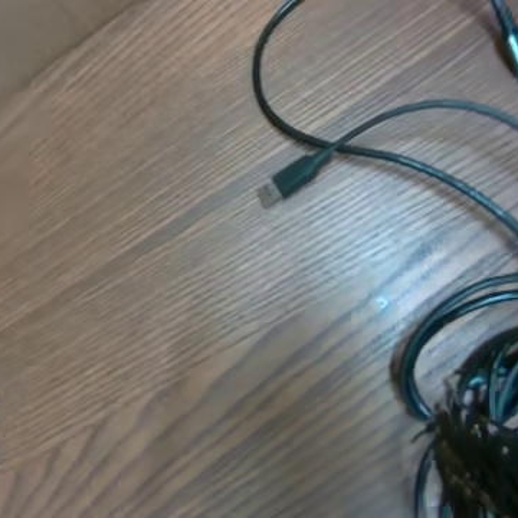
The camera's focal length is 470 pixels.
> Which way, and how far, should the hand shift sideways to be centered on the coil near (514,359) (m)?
right by 0.16 m
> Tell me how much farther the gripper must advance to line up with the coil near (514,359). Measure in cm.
12 cm
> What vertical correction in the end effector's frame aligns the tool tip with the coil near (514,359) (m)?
down by 0.08 m
